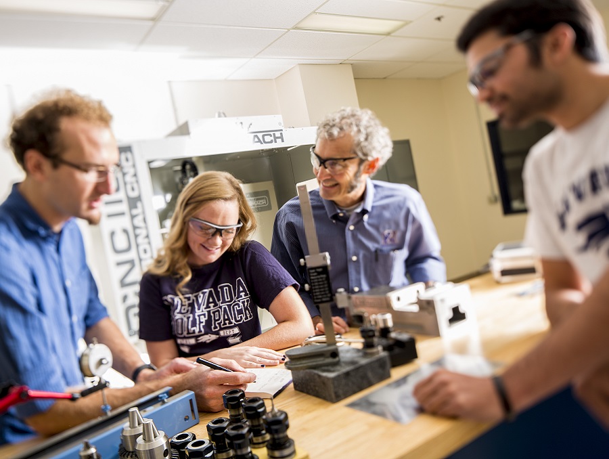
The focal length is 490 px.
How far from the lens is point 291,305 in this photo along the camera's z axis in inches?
68.2

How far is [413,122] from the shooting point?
1445 mm

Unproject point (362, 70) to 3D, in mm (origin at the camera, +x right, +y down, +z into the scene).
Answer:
(182, -498, 1526)

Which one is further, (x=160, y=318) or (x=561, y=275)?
(x=160, y=318)

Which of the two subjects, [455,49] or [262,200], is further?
[262,200]

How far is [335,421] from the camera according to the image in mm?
1285

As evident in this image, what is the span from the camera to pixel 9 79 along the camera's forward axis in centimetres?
136

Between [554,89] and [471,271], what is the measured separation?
619mm

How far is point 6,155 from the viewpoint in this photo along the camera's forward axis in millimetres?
1336

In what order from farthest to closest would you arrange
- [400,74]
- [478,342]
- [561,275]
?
[400,74]
[478,342]
[561,275]

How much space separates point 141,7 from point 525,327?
1.31 meters

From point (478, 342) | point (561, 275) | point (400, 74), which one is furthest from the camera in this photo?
point (400, 74)

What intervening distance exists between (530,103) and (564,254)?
12.1 inches

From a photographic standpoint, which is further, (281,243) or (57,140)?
(281,243)

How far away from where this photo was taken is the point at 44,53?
1345 millimetres

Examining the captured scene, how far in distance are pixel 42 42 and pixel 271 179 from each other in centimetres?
76

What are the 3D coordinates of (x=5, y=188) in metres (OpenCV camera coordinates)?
(-0.82, -0.11, 1.34)

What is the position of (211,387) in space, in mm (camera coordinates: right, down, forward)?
(-306, 519, 1598)

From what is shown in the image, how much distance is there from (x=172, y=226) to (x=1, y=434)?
0.76m

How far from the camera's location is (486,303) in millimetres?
1271

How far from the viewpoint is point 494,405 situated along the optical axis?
102 centimetres

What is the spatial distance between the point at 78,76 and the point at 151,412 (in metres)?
1.03

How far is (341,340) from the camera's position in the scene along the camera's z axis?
1.60 meters
